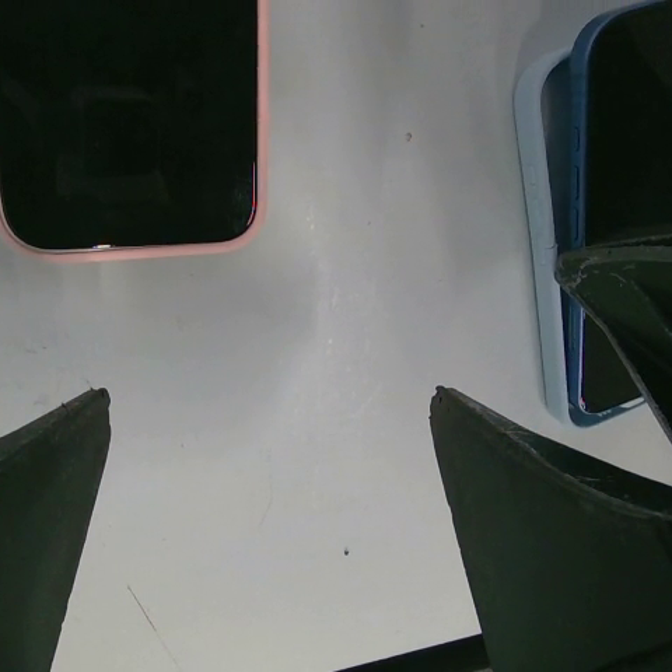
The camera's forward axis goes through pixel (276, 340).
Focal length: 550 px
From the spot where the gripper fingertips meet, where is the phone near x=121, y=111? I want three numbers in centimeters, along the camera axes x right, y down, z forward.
[-3.9, -7.8, -0.7]
